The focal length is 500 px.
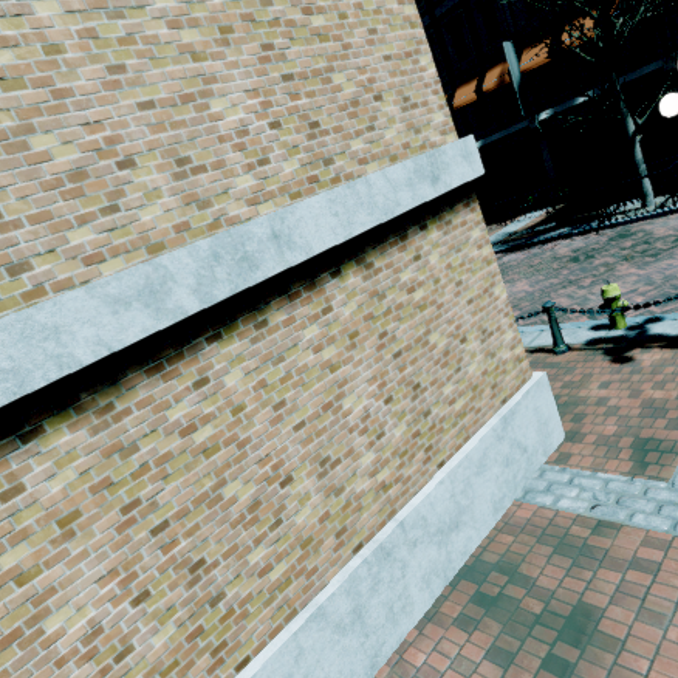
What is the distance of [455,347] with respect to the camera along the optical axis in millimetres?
4784

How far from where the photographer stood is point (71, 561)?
2.68m

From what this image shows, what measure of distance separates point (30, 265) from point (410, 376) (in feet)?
9.65

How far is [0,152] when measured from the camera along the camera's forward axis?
104 inches

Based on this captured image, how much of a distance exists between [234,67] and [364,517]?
11.4 feet

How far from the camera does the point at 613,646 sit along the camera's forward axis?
3282 millimetres

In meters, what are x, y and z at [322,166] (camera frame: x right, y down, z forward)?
(-0.13, -1.33, 3.93)

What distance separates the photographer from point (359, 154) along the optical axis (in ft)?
13.7

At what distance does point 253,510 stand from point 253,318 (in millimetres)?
1326

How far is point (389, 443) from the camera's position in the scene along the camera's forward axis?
4174mm

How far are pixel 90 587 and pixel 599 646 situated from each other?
335 cm

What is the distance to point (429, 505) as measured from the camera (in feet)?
14.0

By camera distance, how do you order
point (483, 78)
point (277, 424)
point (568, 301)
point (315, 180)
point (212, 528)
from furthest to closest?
point (483, 78)
point (568, 301)
point (315, 180)
point (277, 424)
point (212, 528)

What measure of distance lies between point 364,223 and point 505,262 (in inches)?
518

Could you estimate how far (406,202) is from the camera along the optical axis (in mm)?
4327

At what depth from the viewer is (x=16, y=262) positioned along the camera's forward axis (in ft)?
8.65

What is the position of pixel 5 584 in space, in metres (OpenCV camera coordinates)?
(-1.71, 1.26, 2.49)

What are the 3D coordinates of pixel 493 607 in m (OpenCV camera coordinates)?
(1.27, 2.21, 3.95)

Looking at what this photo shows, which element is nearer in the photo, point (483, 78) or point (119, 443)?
point (119, 443)

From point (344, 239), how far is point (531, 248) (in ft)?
46.5

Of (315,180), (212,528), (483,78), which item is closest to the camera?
(212,528)

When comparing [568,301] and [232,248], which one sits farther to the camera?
[568,301]

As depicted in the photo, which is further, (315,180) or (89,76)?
(315,180)
